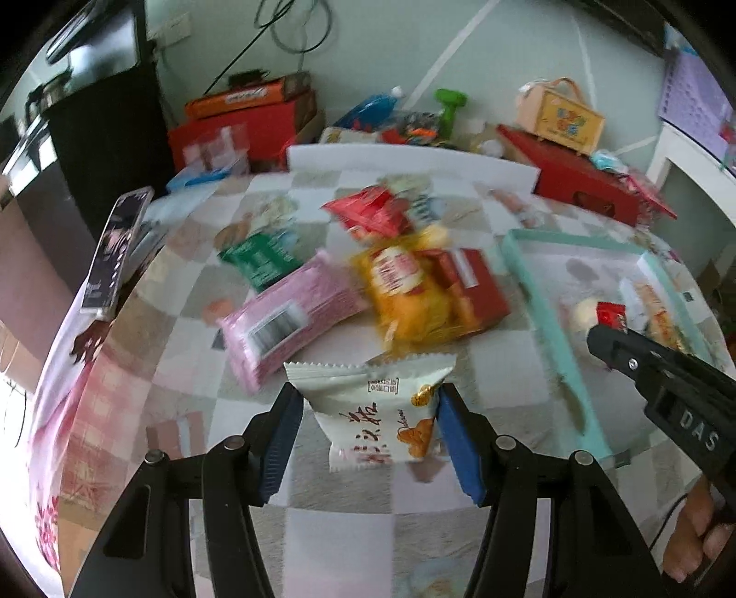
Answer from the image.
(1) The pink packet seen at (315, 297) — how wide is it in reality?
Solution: The physical width of the pink packet seen at (315, 297) comes out to 4.7 cm.
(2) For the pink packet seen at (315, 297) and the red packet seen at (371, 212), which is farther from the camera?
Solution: Looking at the pink packet seen at (315, 297) and the red packet seen at (371, 212), the one further back is the red packet.
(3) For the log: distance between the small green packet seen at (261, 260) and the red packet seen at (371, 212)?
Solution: The distance from the small green packet seen at (261, 260) to the red packet seen at (371, 212) is 10.1 cm.
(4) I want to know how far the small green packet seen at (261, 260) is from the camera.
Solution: In camera coordinates, the small green packet seen at (261, 260) has a depth of 22.3 cm.
